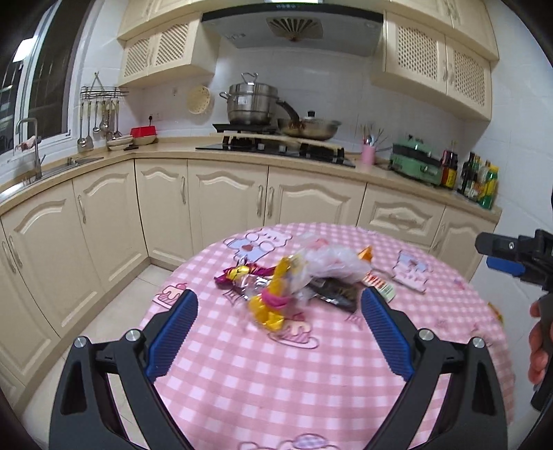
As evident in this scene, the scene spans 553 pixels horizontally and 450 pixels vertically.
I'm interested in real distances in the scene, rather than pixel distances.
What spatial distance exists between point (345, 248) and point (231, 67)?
1.514 metres

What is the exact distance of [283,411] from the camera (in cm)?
13.3

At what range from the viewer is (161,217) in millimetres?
1082

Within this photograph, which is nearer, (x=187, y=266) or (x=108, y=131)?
(x=187, y=266)

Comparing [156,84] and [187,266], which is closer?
[187,266]

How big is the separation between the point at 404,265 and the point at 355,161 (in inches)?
33.39

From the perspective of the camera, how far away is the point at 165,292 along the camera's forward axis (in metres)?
0.244

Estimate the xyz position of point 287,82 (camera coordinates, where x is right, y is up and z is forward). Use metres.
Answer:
(0.057, 0.954, 1.127)

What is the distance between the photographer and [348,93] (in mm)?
1077

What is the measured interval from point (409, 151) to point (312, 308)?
942 mm

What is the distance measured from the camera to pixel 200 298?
0.246m

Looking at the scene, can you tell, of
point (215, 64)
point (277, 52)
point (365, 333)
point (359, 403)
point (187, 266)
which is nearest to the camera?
point (359, 403)

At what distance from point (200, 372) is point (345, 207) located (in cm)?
80.6

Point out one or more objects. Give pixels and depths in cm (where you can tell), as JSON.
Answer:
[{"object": "pink checked cloth", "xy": [310, 381], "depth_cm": 16.4}, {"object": "green appliance", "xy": [414, 163], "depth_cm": 81.0}, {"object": "purple wrapper", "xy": [235, 273], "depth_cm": 25.4}, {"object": "crumpled clear plastic bag", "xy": [331, 260]}, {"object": "dark packet", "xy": [336, 291], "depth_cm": 26.5}]

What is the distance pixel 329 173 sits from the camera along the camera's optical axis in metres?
0.801

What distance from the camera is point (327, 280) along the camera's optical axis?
0.897 feet

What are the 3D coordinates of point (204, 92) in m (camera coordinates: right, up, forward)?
(-0.533, 0.992, 1.222)

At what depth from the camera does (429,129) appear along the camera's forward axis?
1.030 metres
